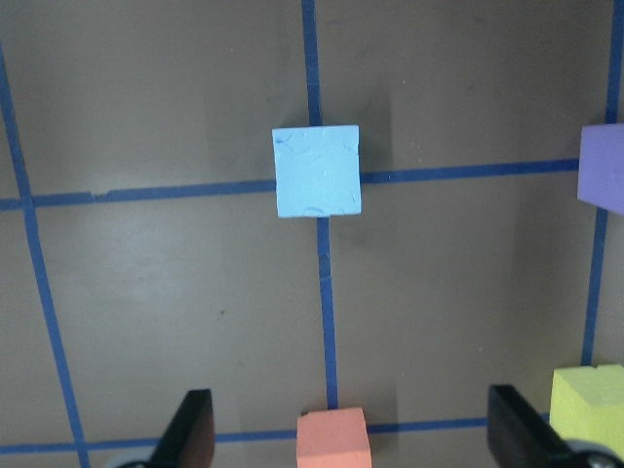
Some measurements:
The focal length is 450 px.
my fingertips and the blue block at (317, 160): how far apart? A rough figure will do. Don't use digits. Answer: Nineteen centimetres
